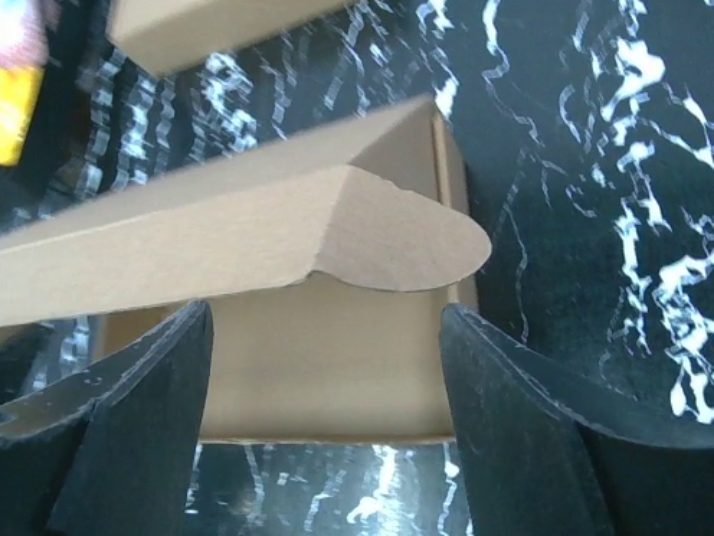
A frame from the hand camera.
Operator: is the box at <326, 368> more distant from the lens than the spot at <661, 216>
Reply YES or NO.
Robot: YES
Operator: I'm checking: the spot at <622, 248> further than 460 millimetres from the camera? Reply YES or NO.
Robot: NO
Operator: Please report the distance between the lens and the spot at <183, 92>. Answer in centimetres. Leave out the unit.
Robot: 54.1
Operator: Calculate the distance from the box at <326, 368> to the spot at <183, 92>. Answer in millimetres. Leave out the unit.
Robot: 322
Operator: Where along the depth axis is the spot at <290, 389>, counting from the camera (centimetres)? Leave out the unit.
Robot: 39.3
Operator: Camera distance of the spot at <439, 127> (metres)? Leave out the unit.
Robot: 0.335
